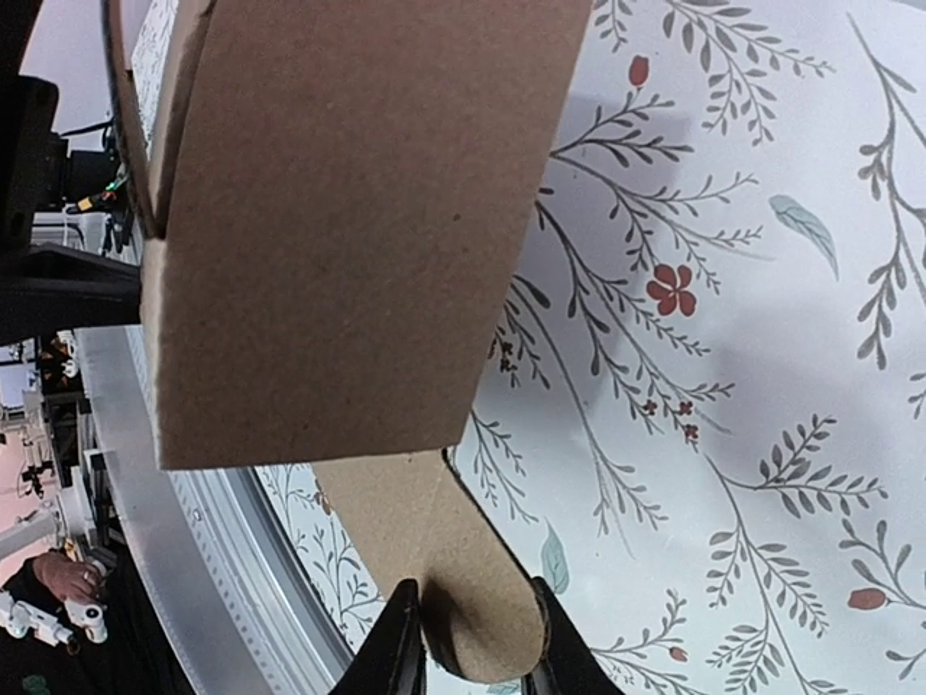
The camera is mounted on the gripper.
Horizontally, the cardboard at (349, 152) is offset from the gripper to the left.
